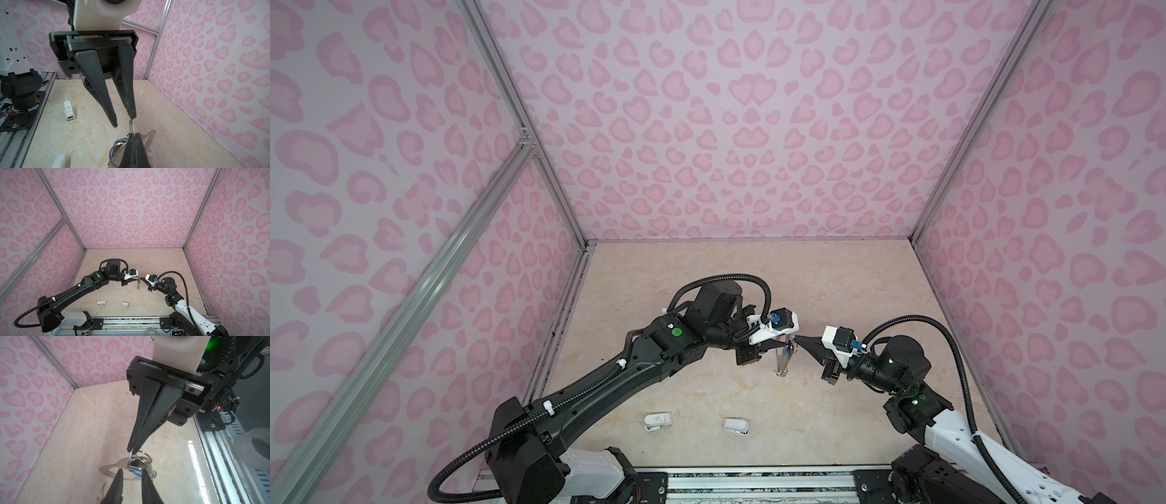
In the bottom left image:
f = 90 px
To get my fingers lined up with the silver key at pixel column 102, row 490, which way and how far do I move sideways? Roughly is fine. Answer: left by 10 centimetres
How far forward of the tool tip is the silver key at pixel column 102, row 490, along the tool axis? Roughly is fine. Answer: 13 centimetres
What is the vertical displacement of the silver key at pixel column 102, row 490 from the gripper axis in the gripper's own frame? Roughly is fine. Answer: down by 26 centimetres
